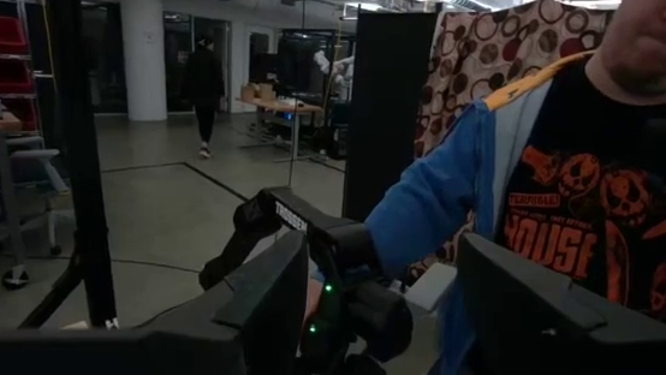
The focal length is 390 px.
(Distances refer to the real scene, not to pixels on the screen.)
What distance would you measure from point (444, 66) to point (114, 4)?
589.0cm

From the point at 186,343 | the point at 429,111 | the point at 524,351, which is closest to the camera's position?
the point at 186,343

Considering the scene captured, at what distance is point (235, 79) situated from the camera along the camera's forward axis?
652.8 centimetres

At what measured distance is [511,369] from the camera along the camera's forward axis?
7.8 centimetres

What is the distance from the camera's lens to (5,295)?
2.352m

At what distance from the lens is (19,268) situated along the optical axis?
2521 millimetres

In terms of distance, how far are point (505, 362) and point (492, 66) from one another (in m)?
2.091

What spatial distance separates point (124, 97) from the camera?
6340 millimetres

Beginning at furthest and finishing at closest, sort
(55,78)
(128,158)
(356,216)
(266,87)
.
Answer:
(266,87) > (128,158) > (356,216) > (55,78)

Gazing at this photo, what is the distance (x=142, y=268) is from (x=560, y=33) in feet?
9.334

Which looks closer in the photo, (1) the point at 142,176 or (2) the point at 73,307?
(2) the point at 73,307

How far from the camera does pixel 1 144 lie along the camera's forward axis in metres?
2.170

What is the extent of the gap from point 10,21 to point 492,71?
4046 mm

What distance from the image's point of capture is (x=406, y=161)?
2.314 metres

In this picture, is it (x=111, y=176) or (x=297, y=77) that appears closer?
(x=111, y=176)

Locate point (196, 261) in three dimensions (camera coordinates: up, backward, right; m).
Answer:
(-0.536, -2.871, -0.989)

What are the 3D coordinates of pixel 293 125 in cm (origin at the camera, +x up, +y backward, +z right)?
(89.5, -564.8, -55.8)

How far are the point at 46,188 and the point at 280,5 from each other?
15.264 feet

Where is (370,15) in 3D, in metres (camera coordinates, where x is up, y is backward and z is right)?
(1.060, -2.365, 0.234)

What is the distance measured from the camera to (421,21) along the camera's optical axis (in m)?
2.165

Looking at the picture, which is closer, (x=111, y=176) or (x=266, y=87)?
(x=111, y=176)

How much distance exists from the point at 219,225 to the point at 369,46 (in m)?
2.039

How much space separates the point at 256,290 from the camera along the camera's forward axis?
0.071 metres
